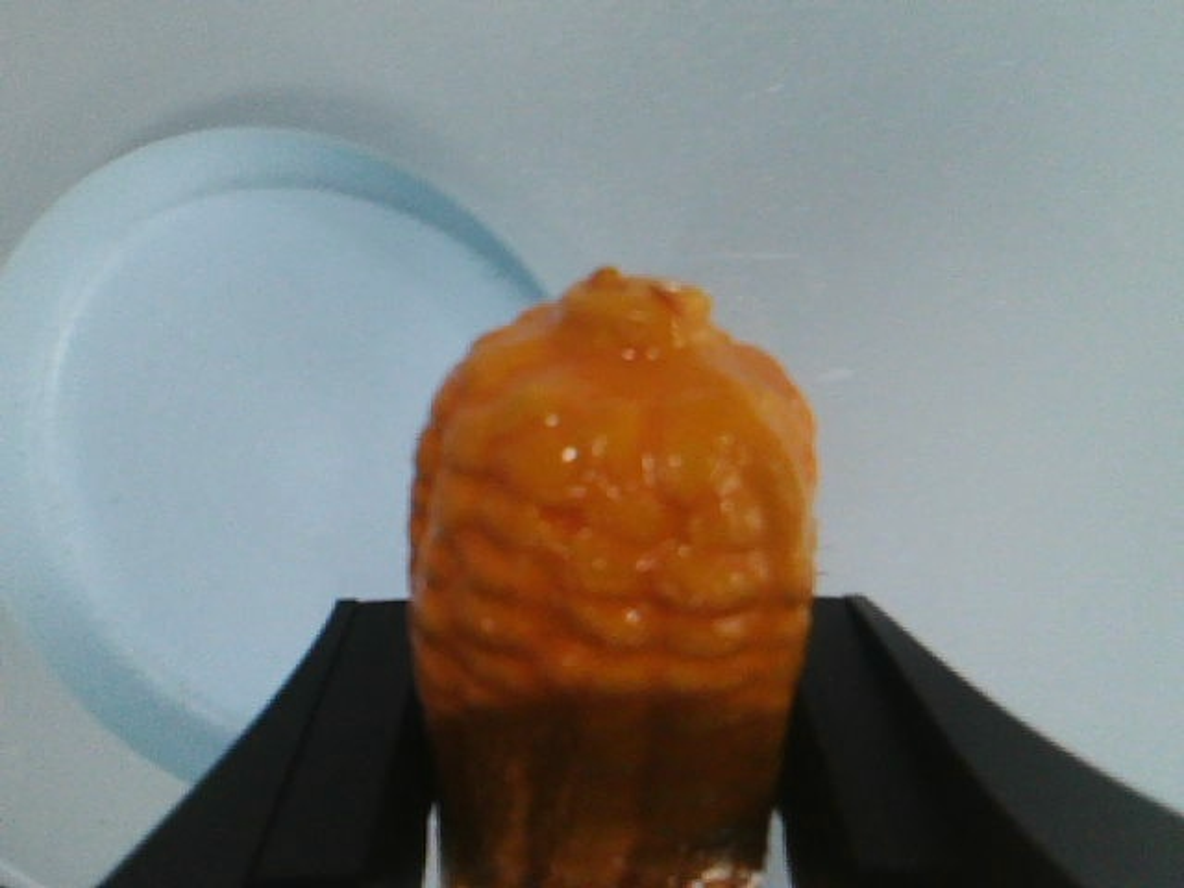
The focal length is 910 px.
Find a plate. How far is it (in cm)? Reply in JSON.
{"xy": [241, 313], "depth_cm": 24.5}
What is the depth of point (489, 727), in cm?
8.6
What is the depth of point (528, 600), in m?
0.081
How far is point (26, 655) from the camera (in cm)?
27.6
